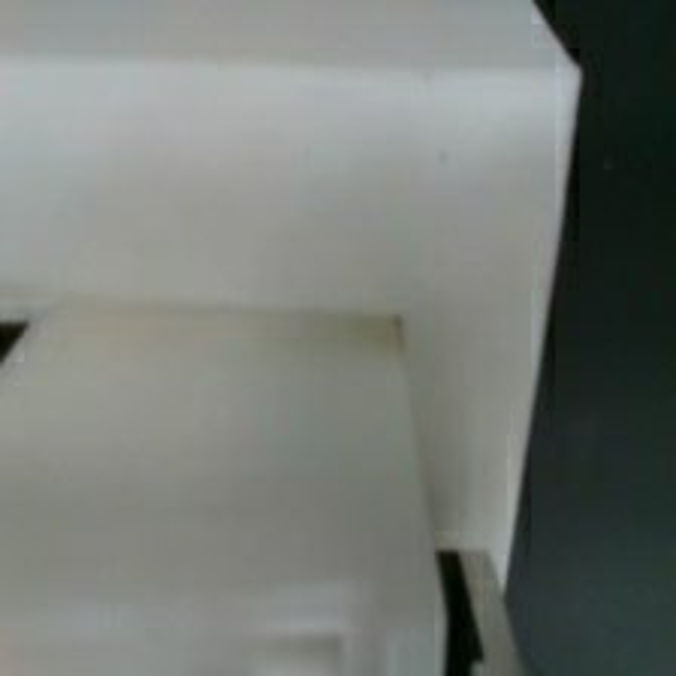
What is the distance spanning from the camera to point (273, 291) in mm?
74

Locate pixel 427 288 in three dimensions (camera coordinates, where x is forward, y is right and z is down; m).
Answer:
(0.073, 0.013, -0.004)

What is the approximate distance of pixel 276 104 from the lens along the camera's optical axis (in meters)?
0.07

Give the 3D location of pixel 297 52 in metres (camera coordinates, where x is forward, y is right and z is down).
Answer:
(0.067, -0.006, -0.022)

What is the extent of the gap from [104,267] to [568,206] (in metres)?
0.08

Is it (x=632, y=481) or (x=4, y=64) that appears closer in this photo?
(x=4, y=64)

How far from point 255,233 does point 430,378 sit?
0.03 m

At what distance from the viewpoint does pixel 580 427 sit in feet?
0.36

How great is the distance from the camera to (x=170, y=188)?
7.0cm

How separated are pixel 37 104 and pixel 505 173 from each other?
6.6 centimetres

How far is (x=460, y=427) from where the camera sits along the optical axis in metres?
0.08

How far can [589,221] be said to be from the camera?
9.4cm

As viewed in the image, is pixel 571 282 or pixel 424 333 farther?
pixel 571 282

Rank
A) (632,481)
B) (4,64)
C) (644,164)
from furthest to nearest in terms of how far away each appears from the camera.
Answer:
(632,481) > (644,164) > (4,64)

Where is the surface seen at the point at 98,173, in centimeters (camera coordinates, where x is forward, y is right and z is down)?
(6.9, -3.5, -1.3)

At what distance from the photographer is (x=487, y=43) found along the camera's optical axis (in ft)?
0.23

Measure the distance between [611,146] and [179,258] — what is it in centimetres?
7.8

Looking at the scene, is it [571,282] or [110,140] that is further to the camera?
[571,282]

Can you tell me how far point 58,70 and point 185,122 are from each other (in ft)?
0.06

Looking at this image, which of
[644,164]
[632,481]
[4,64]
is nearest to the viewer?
[4,64]

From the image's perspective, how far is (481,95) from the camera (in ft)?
0.21

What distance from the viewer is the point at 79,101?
66 mm
